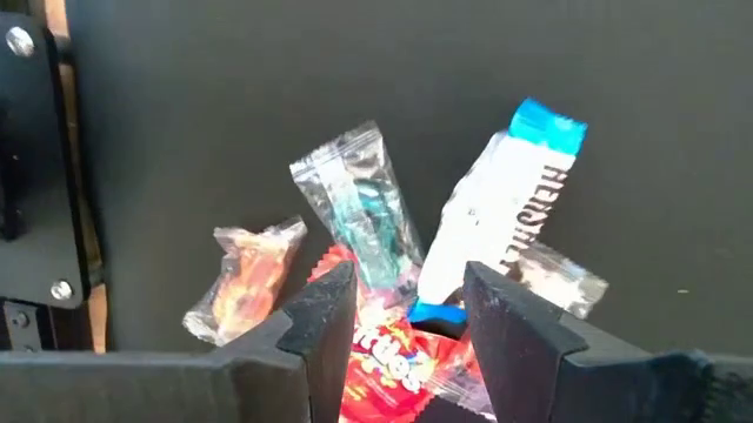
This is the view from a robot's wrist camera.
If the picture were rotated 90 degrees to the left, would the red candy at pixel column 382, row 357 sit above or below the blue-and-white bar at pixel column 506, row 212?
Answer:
below
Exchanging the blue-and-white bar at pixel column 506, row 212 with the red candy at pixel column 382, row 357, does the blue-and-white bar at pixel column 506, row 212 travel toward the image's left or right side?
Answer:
left
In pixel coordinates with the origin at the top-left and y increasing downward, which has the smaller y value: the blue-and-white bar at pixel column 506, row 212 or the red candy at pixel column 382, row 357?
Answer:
the blue-and-white bar
